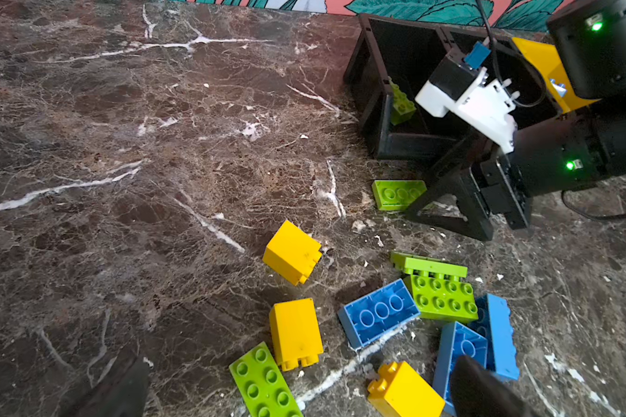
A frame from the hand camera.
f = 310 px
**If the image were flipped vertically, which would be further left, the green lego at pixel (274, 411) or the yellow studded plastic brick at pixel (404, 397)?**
the green lego

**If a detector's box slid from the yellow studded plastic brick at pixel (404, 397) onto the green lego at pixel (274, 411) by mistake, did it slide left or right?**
left

